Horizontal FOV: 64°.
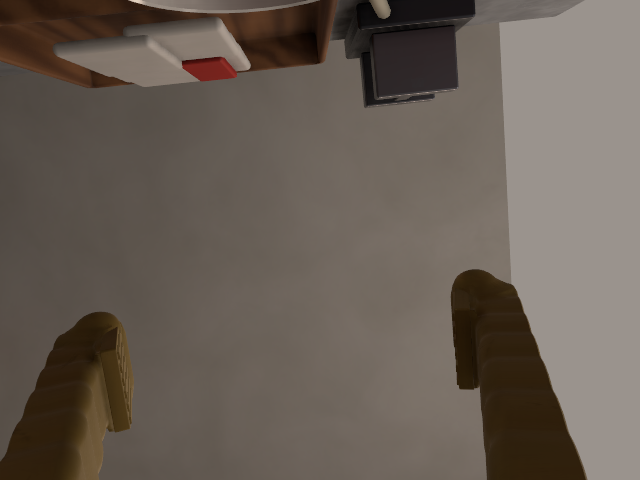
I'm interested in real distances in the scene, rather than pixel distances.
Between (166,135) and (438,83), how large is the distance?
3.490 ft

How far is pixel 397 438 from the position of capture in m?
1.650

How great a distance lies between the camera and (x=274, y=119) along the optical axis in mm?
1475

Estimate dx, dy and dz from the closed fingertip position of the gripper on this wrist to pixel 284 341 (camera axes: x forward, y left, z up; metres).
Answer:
(1.356, 0.098, -0.273)

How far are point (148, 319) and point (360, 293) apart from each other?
653 millimetres

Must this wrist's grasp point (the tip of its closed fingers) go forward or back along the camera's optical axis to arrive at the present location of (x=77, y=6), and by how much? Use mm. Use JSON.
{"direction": "forward", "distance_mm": 119}

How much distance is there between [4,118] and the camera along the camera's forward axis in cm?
145.3

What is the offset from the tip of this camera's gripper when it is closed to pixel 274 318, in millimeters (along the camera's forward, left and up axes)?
(1343, 128, -200)

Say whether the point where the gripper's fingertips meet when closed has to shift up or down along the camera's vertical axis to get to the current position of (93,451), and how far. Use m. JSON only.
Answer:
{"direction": "down", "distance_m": 0.019}

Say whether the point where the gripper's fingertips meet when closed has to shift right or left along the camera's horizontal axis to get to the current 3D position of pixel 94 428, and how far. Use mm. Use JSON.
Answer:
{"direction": "left", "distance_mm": 57}

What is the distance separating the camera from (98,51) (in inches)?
14.03

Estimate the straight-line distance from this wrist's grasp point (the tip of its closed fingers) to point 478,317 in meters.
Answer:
0.083

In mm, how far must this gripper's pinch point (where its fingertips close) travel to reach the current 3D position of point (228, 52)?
290

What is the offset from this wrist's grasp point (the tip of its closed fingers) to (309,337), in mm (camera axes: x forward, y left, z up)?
(1356, 20, -261)

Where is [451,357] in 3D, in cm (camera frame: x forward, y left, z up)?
(161.0, -41.4, -37.0)

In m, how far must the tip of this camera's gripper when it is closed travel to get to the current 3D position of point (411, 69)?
0.444

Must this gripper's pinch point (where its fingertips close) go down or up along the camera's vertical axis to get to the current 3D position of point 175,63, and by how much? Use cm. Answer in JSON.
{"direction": "up", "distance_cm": 18.9}

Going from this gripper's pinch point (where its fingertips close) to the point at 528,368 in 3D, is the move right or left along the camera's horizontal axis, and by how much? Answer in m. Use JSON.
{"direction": "right", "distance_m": 0.069}

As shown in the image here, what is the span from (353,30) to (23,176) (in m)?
1.258

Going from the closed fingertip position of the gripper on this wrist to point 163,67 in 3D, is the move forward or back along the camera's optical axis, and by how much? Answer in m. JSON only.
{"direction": "forward", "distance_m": 0.203}
